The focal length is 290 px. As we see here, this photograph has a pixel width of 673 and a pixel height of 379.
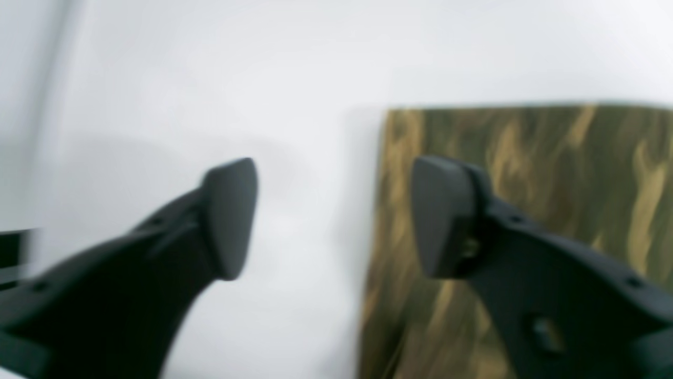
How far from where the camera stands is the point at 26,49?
0.743ft

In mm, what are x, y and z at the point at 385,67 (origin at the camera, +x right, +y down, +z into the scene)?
(27, -77, 175)

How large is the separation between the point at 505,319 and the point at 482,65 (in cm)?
15.0

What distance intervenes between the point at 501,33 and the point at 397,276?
154mm

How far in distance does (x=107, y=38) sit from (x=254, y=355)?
9.89 inches

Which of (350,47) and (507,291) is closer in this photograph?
(507,291)

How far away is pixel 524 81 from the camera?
0.163 meters

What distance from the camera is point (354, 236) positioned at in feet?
0.568

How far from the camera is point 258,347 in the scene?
178 millimetres

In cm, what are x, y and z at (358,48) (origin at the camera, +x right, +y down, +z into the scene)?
(1.0, -9.0, 17.8)

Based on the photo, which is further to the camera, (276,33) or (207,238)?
(276,33)

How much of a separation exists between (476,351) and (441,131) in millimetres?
122

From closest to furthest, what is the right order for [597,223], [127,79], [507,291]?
[507,291] → [597,223] → [127,79]

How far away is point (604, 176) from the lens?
0.146 meters

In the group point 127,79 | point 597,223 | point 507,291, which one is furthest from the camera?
point 127,79

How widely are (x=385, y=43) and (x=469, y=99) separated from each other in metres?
0.061

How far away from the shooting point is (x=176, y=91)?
19.8 centimetres

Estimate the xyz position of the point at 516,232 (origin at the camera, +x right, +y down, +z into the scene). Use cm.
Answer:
(4.0, 0.9, 6.6)

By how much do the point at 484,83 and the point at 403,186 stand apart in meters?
0.077

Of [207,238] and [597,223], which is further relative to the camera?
[597,223]

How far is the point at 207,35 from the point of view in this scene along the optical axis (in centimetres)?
19.7

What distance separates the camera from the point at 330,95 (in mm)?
179

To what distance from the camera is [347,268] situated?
0.566 ft
